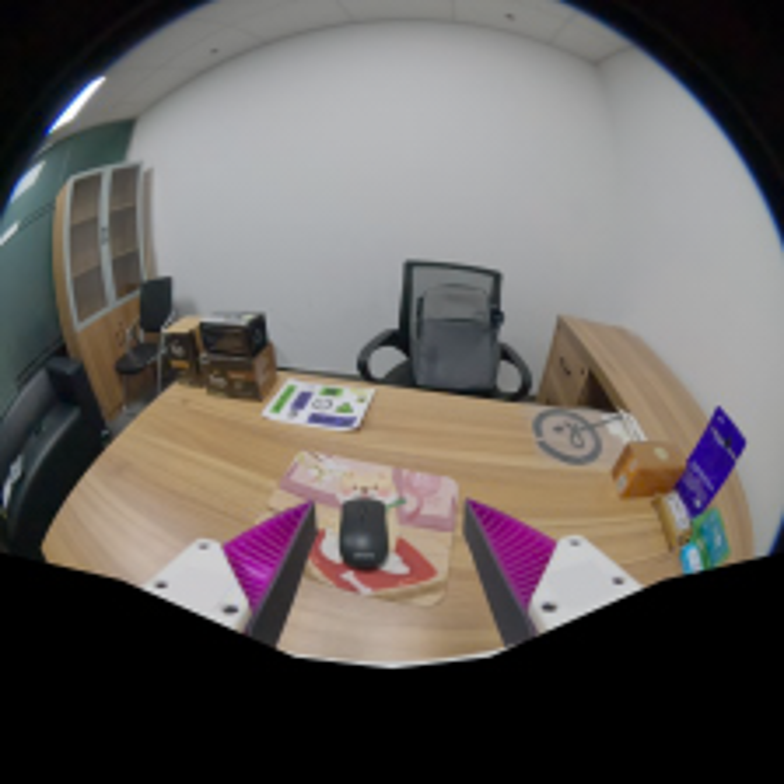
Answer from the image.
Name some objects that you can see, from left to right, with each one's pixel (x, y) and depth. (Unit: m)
black office chair: [155, 299], 1.587 m
brown cardboard box: [183, 341], 0.557 m
brown cardboard box: [225, 376], 0.568 m
white printed paper sheet: [337, 407], 0.596 m
black computer mouse: [362, 537], 0.326 m
black office chair: [418, 278], 1.227 m
gray backpack: [456, 327], 1.126 m

